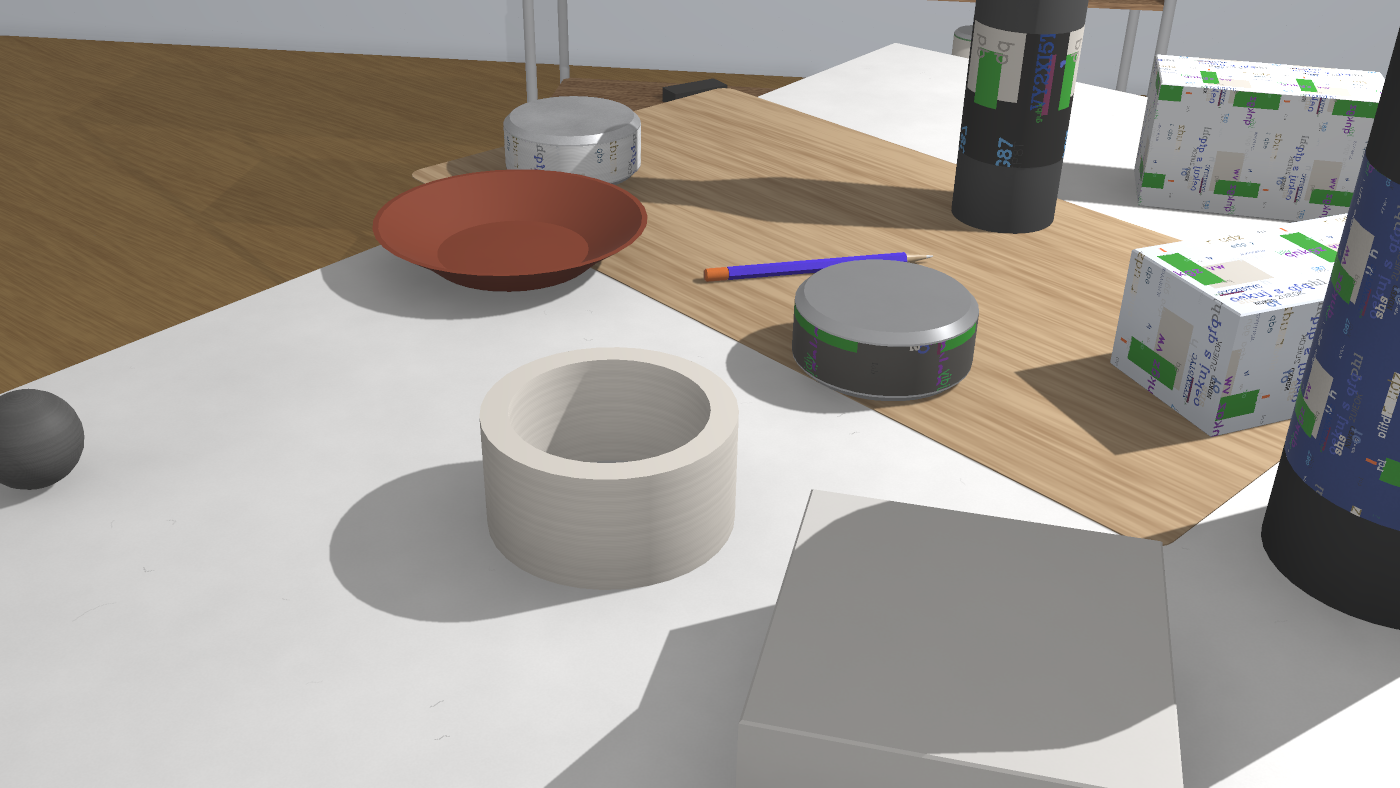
Along the viewing direction, how far away is the can at (884, 329)? Give it in cm. Reply in plain English.
Answer: It's 59.5 cm away.
Based on this photo, what's the distance between the point at (1357, 433) and the plate at (510, 227)? Give it in cm. Reply in plain English.
Answer: They're about 46.1 cm apart.
Need depth of the box at (1227, 321) from the camera. Give it in cm. Reply in plain English.
Answer: It's about 56.5 cm away.
Which is further off, the plate at (510, 227) or the point at (1284, 425)? Reply in plain English.
Answer: The plate at (510, 227) is deeper.
The point at (1297, 58) is how far from the camera? Give it in cm. Reply in plain English.
Answer: I'd say 392.7 cm.
How far away from the viewer does the point at (893, 81) sit? Give it in cm. Reply in plain English.
Answer: It's 103.0 cm away.
